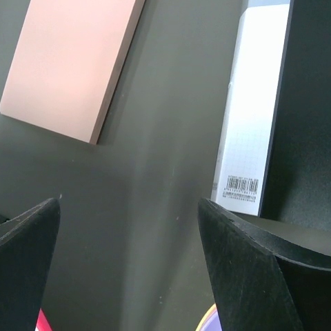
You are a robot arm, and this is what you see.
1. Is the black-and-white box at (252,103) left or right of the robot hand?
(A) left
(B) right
B
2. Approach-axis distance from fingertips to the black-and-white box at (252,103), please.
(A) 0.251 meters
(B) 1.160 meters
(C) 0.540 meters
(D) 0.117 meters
D
